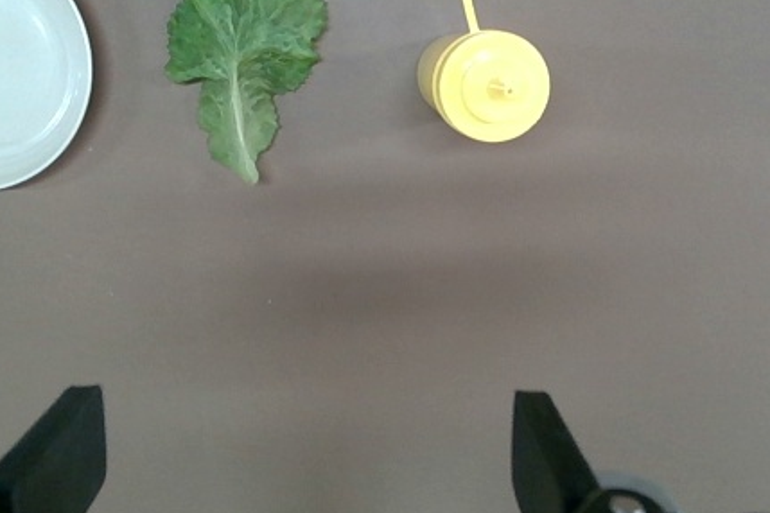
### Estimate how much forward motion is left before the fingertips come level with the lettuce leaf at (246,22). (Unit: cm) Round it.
roughly 38 cm

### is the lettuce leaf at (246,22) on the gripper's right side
no

